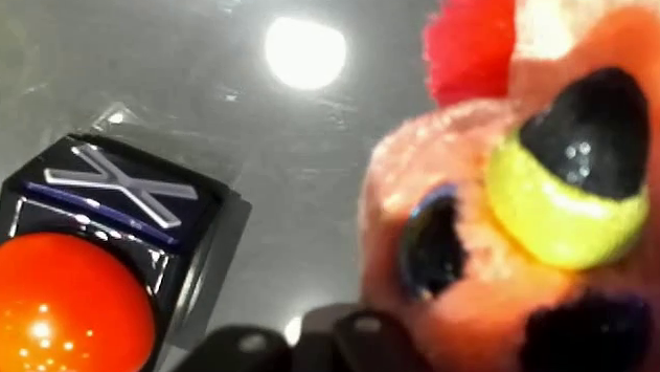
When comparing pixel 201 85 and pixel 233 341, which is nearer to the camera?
pixel 233 341

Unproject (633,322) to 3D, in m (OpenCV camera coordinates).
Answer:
(0.049, 0.022, 0.122)

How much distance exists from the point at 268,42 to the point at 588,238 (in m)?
0.306

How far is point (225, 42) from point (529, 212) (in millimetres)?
310

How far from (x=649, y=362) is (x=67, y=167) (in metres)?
0.325

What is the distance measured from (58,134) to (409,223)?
34.7 cm

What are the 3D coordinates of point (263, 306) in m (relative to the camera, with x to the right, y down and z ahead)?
(-0.041, 0.073, 0.467)

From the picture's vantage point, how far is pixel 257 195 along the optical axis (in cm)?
43.8

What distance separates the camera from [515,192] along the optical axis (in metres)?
0.121

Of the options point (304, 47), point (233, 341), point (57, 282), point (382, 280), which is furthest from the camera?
point (304, 47)

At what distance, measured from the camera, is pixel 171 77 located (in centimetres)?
41.6

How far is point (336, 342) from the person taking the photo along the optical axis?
0.397 feet

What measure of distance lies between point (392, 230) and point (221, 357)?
0.135 feet

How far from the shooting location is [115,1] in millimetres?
405

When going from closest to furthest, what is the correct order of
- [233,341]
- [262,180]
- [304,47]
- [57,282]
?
[233,341] < [57,282] < [304,47] < [262,180]

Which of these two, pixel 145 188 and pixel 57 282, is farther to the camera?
pixel 145 188

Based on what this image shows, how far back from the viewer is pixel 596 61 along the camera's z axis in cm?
13.3

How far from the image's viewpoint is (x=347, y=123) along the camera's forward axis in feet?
1.362

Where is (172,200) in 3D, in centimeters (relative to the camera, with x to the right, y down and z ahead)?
(-8.2, 0.8, 40.1)

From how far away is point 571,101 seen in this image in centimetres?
11.7

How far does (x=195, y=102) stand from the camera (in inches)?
16.56

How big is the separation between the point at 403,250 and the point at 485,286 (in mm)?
17

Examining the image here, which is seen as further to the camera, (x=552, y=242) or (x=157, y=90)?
(x=157, y=90)
